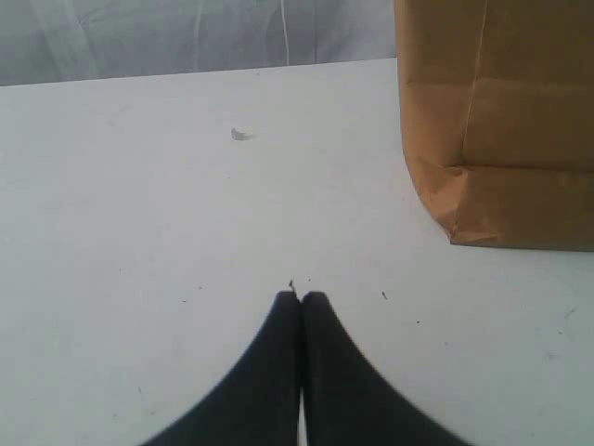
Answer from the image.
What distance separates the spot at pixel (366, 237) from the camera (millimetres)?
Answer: 391 mm
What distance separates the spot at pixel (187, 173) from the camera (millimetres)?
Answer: 486 mm
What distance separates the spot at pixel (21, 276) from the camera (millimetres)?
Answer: 373 mm
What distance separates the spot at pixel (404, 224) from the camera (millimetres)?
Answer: 404 mm
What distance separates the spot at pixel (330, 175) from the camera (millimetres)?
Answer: 472 mm
